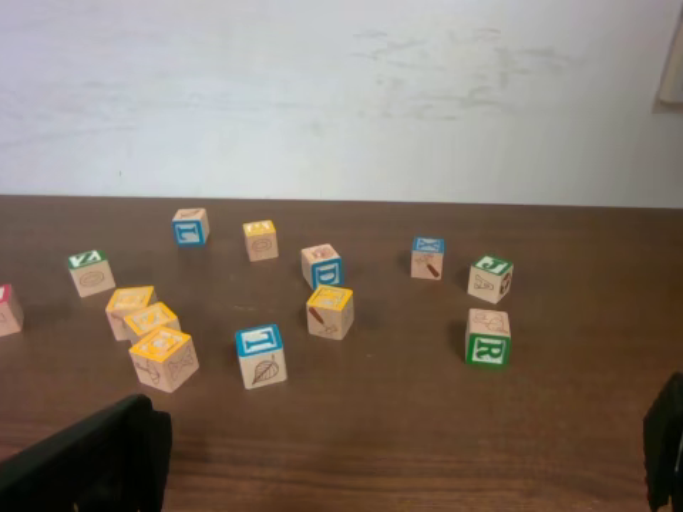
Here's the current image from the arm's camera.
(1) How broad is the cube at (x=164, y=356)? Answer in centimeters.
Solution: around 4.6 centimeters
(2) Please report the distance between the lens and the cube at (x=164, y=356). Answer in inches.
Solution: around 12.4 inches
